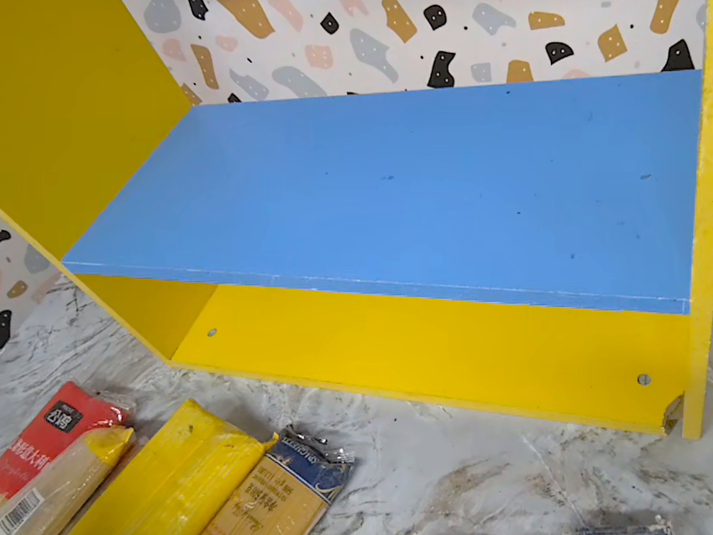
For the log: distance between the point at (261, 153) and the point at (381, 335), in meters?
0.176 meters
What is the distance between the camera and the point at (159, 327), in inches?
23.9 inches
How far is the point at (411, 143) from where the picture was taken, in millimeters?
452 millimeters
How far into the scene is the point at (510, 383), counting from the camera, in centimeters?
42.9 centimeters
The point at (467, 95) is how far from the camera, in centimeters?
46.6 centimeters
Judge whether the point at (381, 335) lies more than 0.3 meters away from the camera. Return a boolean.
True
